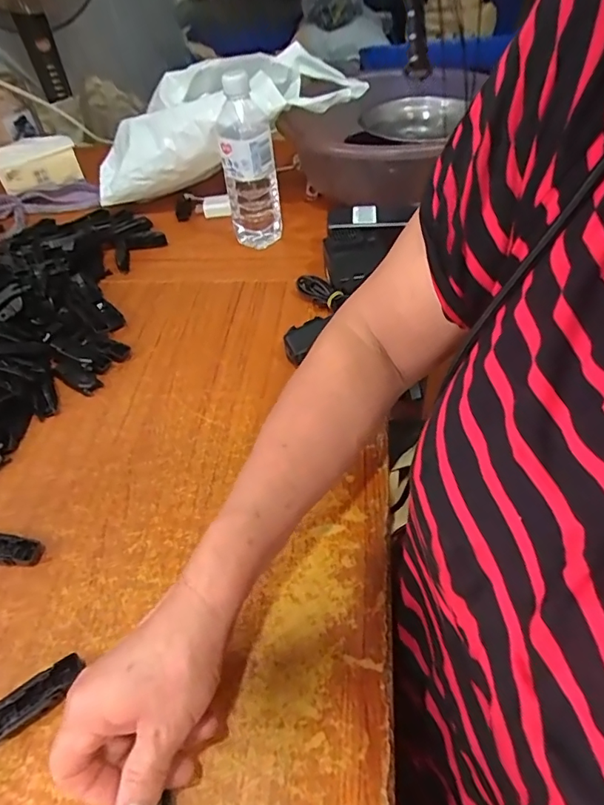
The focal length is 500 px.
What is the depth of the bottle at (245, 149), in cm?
65.3
